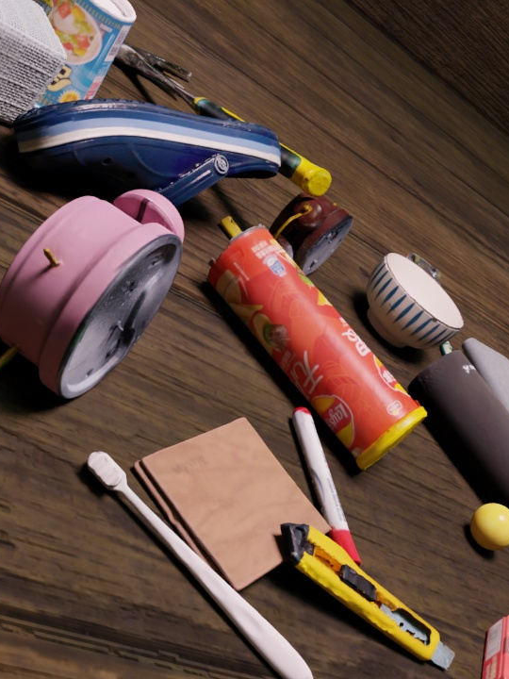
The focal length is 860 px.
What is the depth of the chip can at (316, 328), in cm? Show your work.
Opposite edges: (220, 223), (406, 436)
Physical size across the view ≈ 23.7 cm
Size in pixels = √((406 − 220)² + (436 − 223)²) = 283 px
Distance = focal length × physical size / size in pixels = 860 × 23.7 / 283 = 72.0 cm
